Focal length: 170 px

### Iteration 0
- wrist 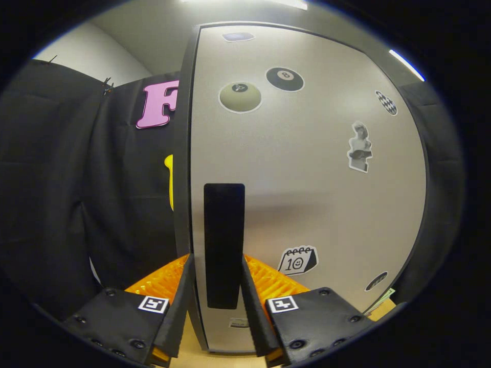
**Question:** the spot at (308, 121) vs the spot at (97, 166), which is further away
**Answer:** The spot at (97, 166)

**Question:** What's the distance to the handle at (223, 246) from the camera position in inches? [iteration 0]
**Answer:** Around 6 inches

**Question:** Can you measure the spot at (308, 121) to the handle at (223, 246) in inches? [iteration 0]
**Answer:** Around 7 inches


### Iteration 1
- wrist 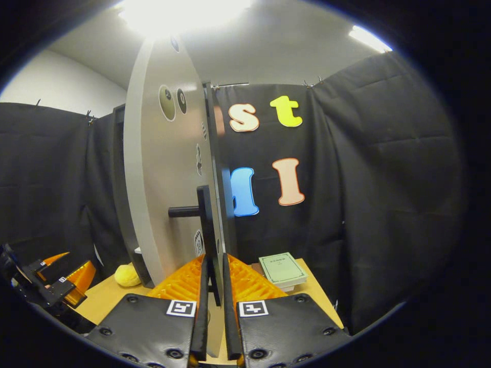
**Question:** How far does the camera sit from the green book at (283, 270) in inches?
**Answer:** Around 24 inches


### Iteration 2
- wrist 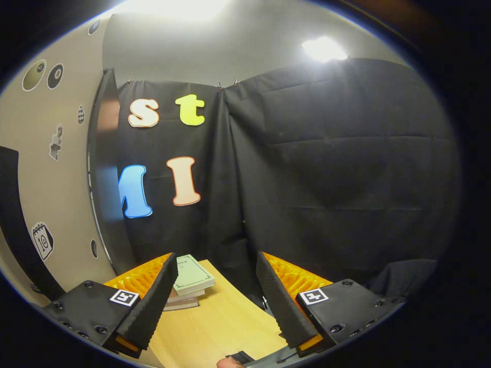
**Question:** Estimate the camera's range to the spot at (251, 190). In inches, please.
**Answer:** Around 36 inches


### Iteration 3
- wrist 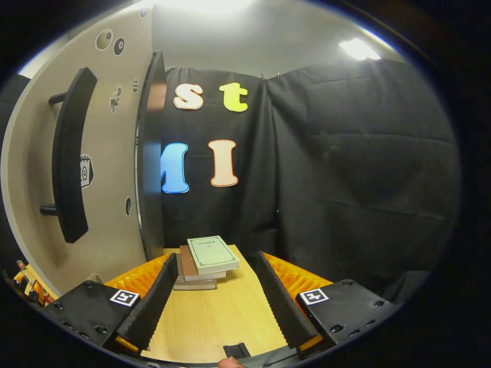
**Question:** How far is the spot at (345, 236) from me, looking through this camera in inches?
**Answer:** Around 26 inches

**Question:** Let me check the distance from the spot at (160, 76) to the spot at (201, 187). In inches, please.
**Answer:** Around 25 inches

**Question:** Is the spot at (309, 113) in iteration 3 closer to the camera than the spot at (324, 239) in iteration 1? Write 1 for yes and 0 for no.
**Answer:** 1


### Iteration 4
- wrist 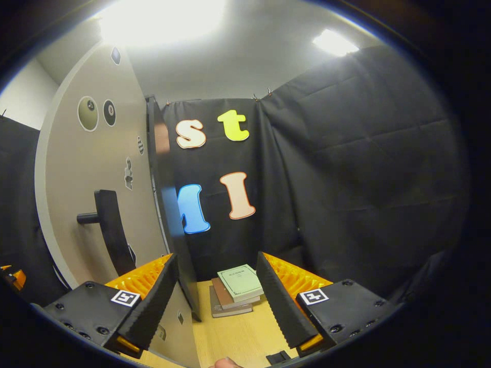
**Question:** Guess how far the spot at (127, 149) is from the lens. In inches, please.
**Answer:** Around 9 inches

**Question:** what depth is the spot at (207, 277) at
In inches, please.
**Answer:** Around 31 inches


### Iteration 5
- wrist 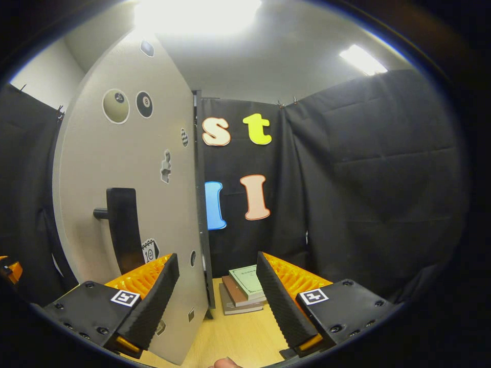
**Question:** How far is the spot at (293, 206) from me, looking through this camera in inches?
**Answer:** Around 39 inches

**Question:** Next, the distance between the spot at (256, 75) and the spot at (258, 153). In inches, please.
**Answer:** Around 40 inches

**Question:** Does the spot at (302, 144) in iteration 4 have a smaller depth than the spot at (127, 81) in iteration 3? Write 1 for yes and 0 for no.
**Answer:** 0

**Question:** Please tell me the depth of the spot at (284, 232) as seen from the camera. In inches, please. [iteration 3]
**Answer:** Around 36 inches

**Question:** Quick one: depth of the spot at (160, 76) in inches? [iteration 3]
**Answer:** Around 15 inches

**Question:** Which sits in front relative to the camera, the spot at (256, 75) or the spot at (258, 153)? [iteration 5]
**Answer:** The spot at (258, 153)

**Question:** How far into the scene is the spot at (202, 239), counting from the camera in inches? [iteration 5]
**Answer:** Around 15 inches

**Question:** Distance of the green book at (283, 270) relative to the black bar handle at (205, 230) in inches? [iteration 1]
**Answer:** Around 26 inches

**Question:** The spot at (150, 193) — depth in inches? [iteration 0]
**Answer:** Around 24 inches

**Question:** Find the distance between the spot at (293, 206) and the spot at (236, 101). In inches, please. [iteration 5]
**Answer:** Around 36 inches

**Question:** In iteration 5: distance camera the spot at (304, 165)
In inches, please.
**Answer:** Around 39 inches

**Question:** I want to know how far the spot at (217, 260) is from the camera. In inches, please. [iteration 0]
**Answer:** Around 6 inches

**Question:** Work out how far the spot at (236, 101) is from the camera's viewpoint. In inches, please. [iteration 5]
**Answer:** Around 41 inches

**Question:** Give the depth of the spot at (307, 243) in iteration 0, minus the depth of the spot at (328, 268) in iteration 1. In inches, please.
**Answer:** -28 inches

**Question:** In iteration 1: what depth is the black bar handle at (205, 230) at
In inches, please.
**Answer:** Around 5 inches

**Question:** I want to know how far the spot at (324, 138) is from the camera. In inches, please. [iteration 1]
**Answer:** Around 36 inches

